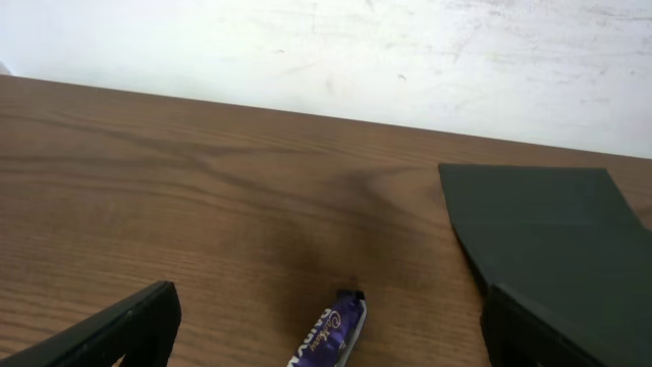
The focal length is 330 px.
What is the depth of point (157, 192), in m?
0.350
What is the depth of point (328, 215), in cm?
33.9
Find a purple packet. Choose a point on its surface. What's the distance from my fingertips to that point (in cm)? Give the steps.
Where the fingertips would meet: at (325, 301), depth ≈ 9.5 cm
Purple packet: at (324, 350), depth ≈ 24.0 cm
Ahead = object depth − fingertip depth = 24.0 − 9.5 = 14.5 cm
Right of the fingertips ≈ -0.2 cm
Down from the fingertips ≈ 8.8 cm
Distance = √(ahead² + right² + down²) = √(14.5² + (-0.2)² + 8.8²) = 17.0 cm
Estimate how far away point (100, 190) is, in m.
0.348
